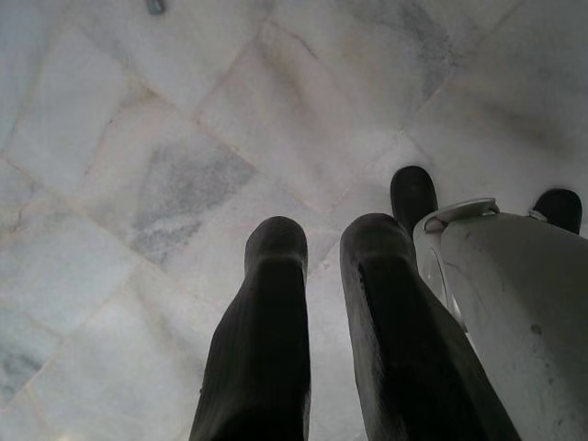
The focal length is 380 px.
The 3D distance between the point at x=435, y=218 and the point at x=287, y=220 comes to 213 millimetres.
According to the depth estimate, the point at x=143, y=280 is 634 millimetres from the camera.
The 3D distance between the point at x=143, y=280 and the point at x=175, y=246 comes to 84 millimetres.
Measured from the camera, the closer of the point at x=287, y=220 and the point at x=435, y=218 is the point at x=287, y=220.
